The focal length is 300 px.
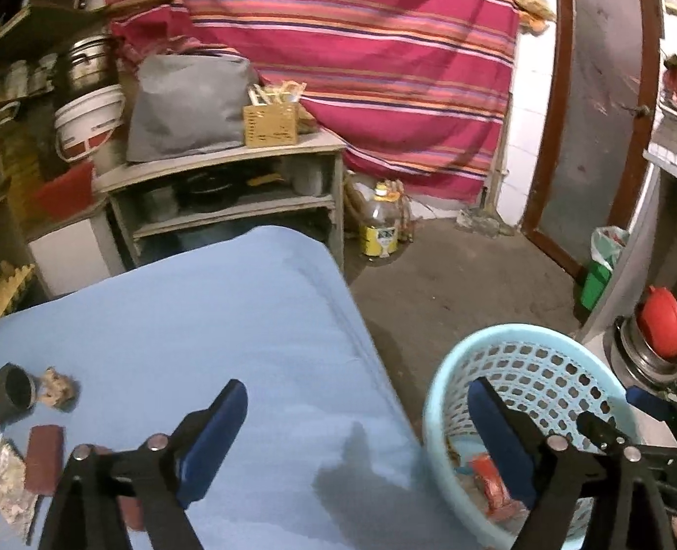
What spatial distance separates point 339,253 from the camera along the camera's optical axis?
1075mm

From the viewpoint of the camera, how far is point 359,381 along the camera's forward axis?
0.868 feet

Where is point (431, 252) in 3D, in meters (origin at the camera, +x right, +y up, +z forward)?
(0.438, 0.112, 1.380)

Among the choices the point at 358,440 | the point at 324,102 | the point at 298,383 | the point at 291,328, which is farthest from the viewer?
the point at 324,102

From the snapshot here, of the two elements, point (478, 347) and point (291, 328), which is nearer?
point (478, 347)

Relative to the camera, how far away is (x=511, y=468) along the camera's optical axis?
0.209 feet

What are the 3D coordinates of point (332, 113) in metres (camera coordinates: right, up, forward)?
(-0.034, 0.666, 1.113)

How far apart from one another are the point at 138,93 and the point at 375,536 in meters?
1.166

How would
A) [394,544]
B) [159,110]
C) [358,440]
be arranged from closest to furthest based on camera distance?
1. [394,544]
2. [358,440]
3. [159,110]

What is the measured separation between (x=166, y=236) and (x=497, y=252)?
4.968ft

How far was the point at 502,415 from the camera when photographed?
0.251 ft

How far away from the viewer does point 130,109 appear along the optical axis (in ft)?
2.593

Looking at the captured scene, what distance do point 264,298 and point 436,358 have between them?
0.705 meters

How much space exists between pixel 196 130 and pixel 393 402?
915 millimetres

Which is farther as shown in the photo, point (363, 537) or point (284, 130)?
point (284, 130)

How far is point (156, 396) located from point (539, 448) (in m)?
0.310

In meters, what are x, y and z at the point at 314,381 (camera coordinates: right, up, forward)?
(-0.022, -0.098, 0.265)

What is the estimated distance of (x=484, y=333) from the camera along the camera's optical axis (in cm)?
27.9

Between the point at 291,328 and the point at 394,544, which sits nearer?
the point at 394,544

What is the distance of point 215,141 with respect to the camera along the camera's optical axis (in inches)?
32.00

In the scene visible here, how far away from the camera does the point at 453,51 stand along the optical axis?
1013mm

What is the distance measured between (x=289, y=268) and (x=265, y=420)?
21.7 centimetres

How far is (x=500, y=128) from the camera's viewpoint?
129.8cm
